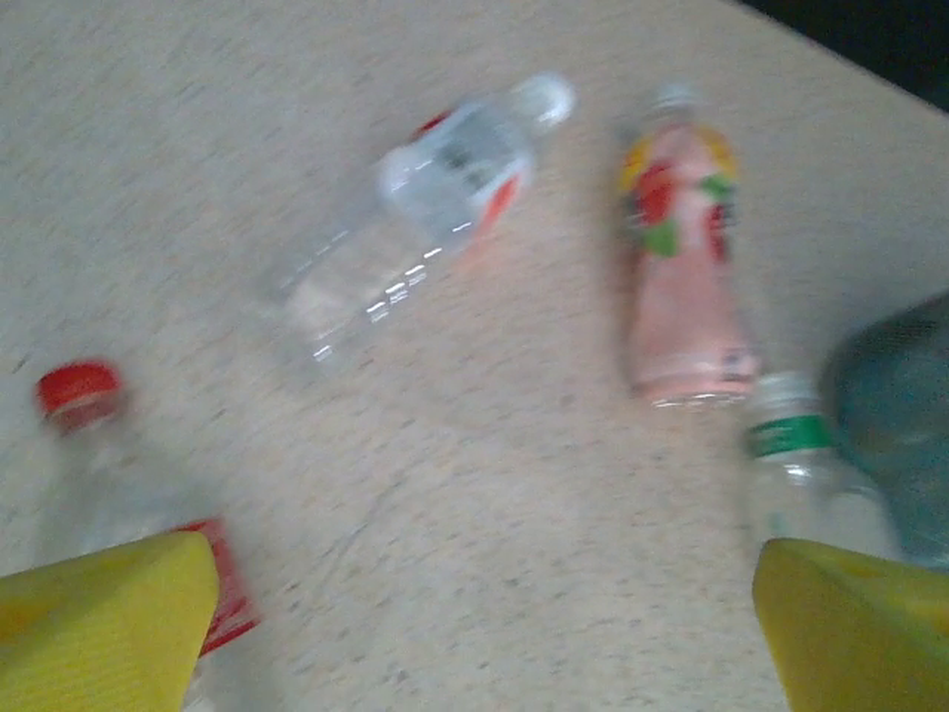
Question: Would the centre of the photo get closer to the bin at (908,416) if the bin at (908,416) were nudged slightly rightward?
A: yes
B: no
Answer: B: no

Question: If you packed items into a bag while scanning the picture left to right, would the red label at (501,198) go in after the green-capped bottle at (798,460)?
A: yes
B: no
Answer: B: no

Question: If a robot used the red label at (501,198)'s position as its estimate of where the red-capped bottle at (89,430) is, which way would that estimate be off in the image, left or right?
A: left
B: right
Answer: B: right

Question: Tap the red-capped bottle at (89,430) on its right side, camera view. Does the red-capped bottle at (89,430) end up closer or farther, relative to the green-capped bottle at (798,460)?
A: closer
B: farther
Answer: B: farther

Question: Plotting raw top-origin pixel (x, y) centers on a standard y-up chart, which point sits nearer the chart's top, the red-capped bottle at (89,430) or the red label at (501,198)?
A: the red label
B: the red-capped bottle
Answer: B: the red-capped bottle

